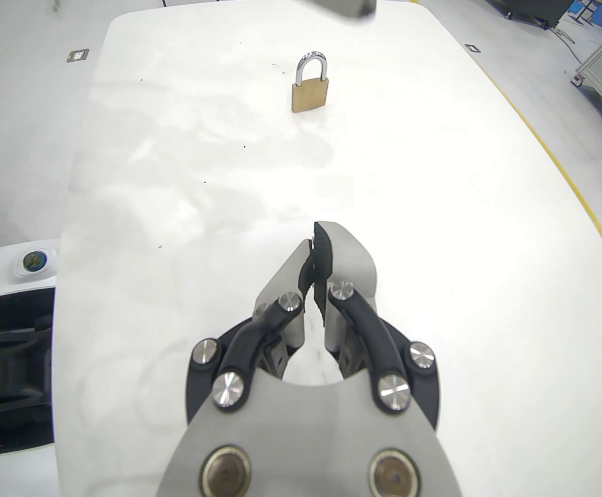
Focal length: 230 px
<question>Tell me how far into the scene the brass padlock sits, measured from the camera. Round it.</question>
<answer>10 in.</answer>
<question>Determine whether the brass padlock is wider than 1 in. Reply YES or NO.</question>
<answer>YES.</answer>
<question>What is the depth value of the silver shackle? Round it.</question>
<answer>9 in.</answer>
